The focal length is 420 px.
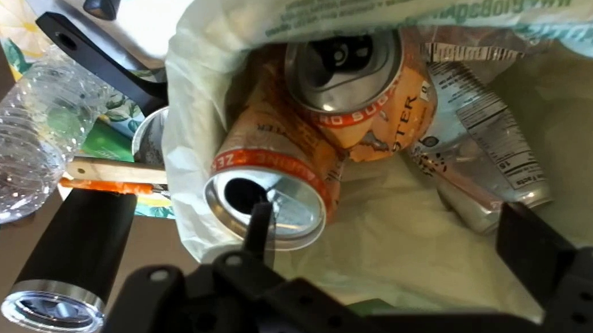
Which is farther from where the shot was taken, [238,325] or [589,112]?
[589,112]

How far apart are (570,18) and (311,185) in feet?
0.355

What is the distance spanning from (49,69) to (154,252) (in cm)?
110.9

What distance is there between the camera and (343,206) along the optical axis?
0.894 feet

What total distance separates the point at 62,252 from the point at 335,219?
0.311m

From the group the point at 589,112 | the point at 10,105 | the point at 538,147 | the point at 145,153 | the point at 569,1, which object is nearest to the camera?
the point at 569,1

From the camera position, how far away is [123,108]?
0.448 metres

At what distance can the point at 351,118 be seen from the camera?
0.174 meters

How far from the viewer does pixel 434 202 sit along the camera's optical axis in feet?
0.965

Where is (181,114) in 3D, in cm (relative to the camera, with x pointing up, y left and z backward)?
(2.1, 4.7, -17.3)

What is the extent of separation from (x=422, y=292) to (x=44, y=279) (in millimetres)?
350

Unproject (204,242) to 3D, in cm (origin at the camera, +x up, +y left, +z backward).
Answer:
(-3.7, 4.5, -20.4)

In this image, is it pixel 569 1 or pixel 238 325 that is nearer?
pixel 238 325

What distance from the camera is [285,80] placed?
175 mm

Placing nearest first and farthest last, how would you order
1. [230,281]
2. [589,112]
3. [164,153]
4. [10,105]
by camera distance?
[230,281] < [164,153] < [589,112] < [10,105]

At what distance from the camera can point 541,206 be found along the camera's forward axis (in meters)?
0.275

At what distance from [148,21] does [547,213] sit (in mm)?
338

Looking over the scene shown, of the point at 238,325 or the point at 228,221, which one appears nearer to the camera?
the point at 238,325

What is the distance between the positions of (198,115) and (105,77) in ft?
0.768

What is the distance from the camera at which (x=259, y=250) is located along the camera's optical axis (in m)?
0.125

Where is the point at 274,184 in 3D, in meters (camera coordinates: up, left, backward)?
(-0.007, 0.009, -0.166)

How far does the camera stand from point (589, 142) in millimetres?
266

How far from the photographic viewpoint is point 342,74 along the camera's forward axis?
0.169 meters
